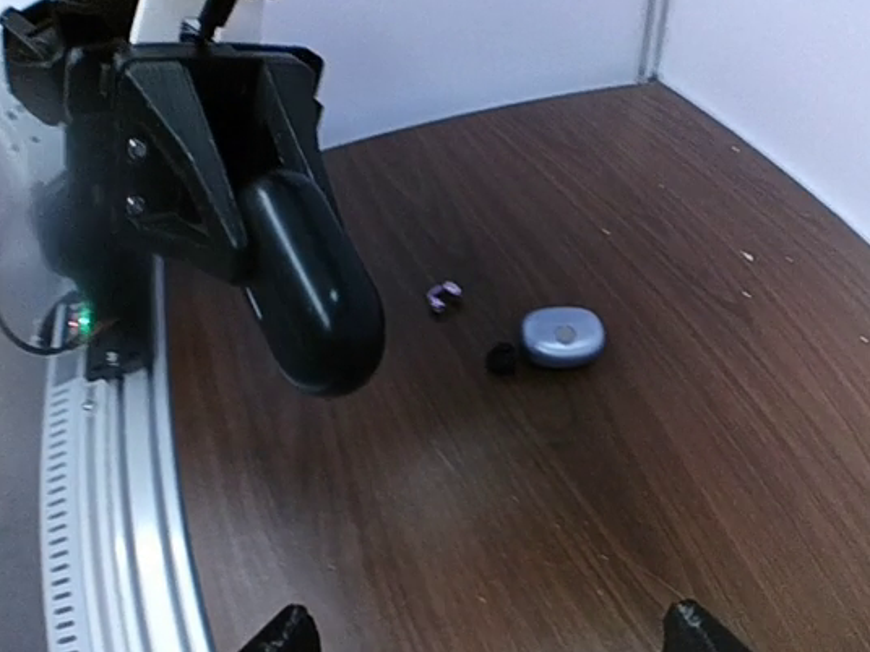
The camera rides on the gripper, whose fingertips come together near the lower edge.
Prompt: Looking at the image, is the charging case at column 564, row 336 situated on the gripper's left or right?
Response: right

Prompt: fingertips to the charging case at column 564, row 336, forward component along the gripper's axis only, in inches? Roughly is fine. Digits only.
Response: 12

